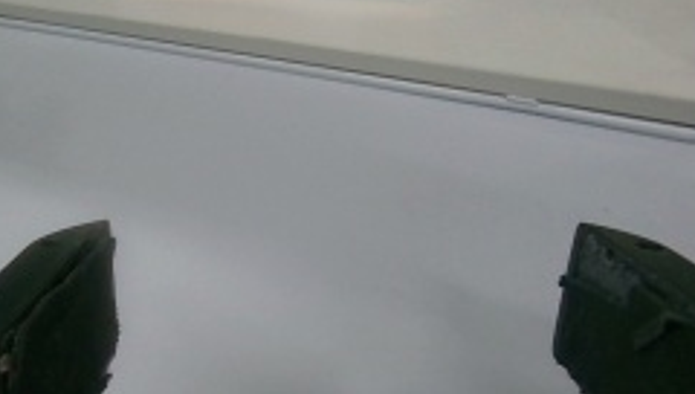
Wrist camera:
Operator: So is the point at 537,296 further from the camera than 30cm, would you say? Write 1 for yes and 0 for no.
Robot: 0
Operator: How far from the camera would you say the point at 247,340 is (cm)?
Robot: approximately 17.7cm
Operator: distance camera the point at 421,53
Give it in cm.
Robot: approximately 22.9cm
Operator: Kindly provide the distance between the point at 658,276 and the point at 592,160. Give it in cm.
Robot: approximately 12.8cm
